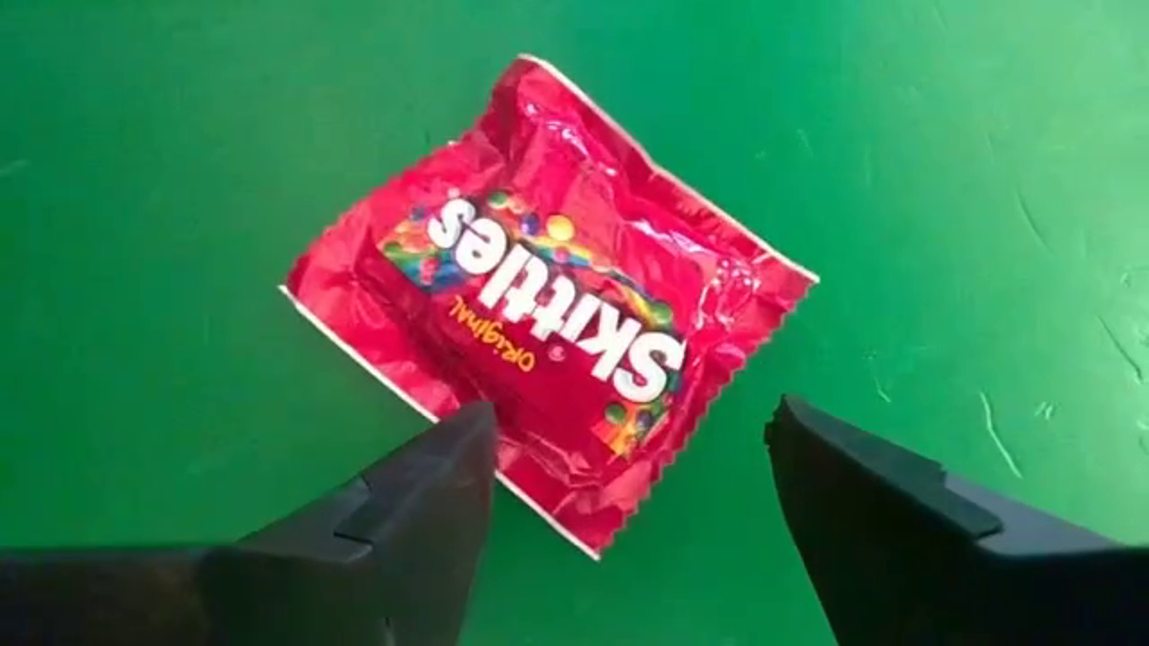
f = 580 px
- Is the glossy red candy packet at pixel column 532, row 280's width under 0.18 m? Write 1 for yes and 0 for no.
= 1
